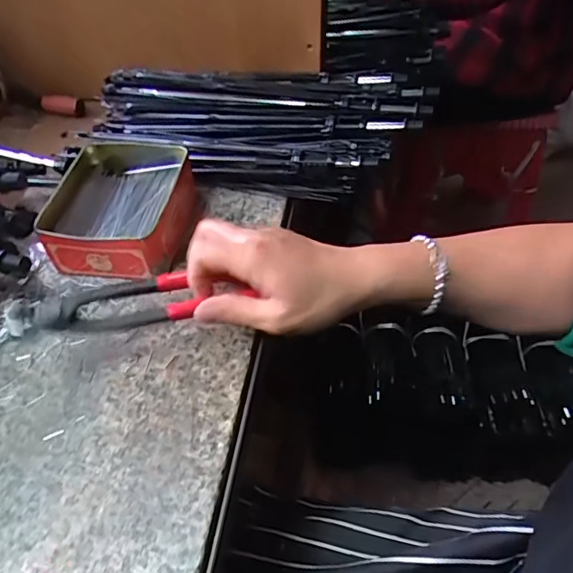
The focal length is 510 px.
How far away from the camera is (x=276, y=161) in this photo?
440mm

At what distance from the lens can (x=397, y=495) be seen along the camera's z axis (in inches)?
40.99

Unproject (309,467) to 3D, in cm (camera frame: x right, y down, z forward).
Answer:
(4.6, 36.8, 102.8)

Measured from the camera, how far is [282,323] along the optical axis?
325mm

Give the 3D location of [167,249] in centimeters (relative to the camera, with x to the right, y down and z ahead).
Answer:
(-9.4, -3.0, 40.0)

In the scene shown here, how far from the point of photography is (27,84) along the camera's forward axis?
0.67m

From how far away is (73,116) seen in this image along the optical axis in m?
0.62

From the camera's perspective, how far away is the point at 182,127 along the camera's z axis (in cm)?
49.3

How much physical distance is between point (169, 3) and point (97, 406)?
436 mm

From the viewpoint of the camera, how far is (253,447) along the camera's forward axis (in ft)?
3.31

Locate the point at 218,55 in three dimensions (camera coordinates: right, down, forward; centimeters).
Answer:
(-8.1, -27.6, 60.5)

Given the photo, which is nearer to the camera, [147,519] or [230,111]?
[147,519]

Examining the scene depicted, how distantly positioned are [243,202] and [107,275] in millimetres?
137

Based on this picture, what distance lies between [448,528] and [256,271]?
0.28m

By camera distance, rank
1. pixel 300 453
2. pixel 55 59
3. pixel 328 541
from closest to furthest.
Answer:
pixel 328 541, pixel 55 59, pixel 300 453

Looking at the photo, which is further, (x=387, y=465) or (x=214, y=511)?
(x=387, y=465)

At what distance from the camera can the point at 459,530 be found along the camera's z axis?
41.5 cm

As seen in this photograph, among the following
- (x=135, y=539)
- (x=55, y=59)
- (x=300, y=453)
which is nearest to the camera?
(x=135, y=539)

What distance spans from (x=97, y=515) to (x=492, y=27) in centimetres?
80.9

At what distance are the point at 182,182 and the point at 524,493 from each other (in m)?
0.96

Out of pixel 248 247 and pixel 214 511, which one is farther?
pixel 248 247

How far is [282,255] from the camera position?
0.32 m

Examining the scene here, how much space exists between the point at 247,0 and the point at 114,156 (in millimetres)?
227
